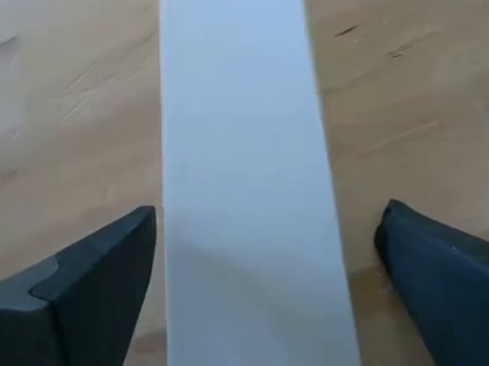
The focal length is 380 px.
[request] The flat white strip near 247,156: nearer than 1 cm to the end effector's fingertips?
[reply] no
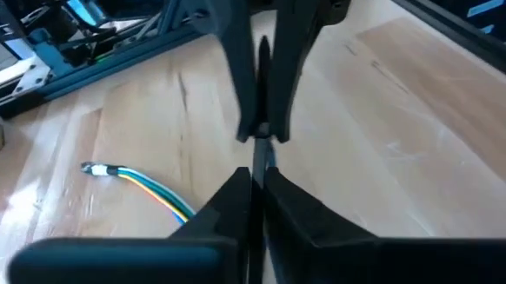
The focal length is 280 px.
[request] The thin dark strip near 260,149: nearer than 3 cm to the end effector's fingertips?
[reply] yes
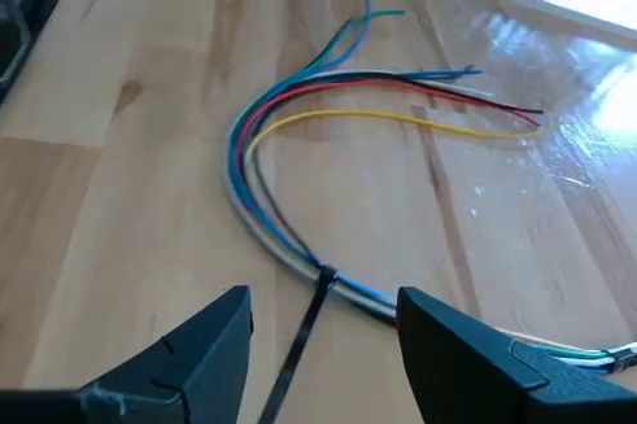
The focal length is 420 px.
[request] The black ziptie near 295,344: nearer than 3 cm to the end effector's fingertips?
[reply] no
